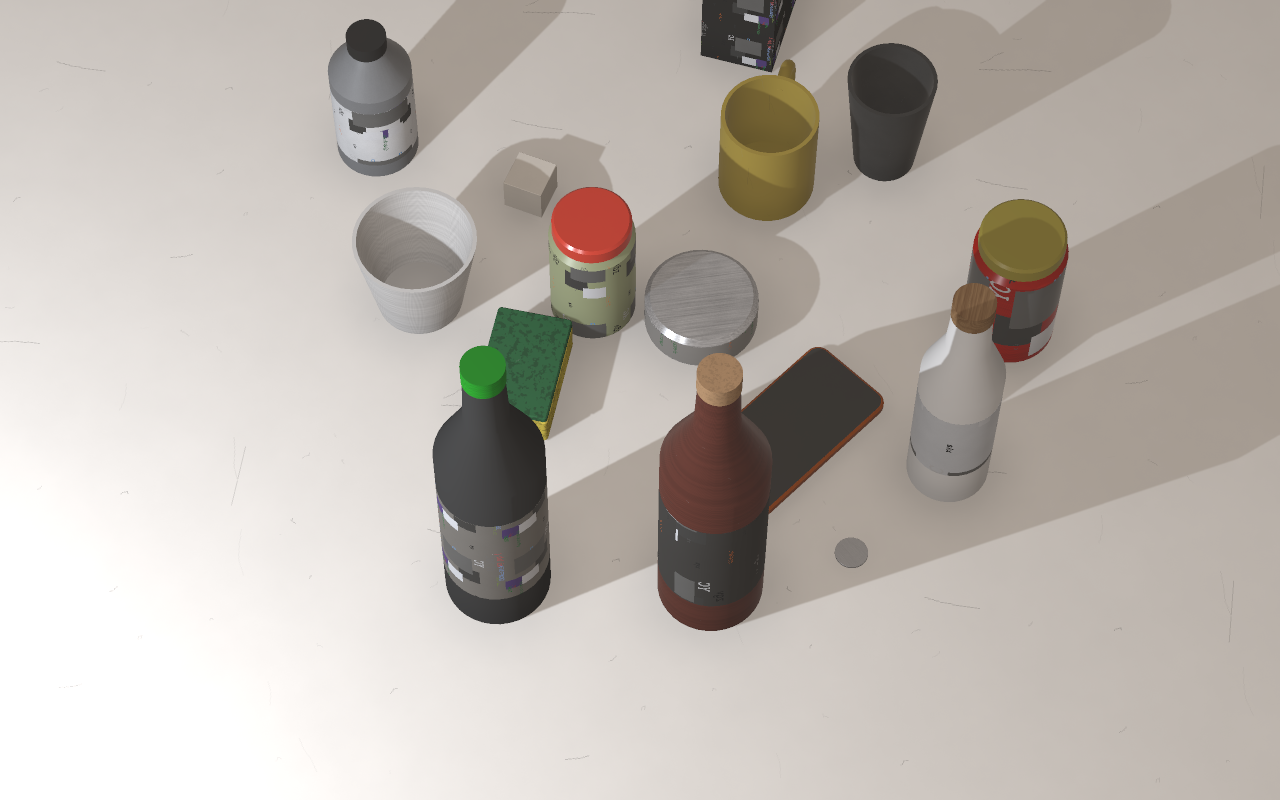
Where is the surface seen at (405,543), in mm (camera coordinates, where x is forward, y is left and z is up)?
(2460, 170, -104)

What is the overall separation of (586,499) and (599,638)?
4.43 inches

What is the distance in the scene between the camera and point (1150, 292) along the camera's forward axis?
8.424ft

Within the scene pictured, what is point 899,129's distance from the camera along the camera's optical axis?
254.2 centimetres

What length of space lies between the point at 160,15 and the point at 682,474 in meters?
0.69

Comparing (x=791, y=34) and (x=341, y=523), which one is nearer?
(x=341, y=523)

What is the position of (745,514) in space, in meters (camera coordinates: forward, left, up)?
(2.283, -0.071, -0.077)

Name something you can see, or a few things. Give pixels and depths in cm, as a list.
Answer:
- cup (416, 256): 256.9 cm

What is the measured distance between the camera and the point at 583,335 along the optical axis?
253.7 centimetres

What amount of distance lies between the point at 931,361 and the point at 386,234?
442 millimetres

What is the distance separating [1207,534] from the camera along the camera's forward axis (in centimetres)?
246.6

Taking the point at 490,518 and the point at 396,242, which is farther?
the point at 396,242

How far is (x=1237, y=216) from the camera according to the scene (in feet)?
8.54

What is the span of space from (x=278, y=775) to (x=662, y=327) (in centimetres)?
43.8

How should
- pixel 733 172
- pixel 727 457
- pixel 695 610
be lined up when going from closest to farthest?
pixel 727 457, pixel 695 610, pixel 733 172

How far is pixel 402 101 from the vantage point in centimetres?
255.1

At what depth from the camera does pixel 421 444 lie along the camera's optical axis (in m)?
2.50

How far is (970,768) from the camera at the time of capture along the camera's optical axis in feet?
7.79
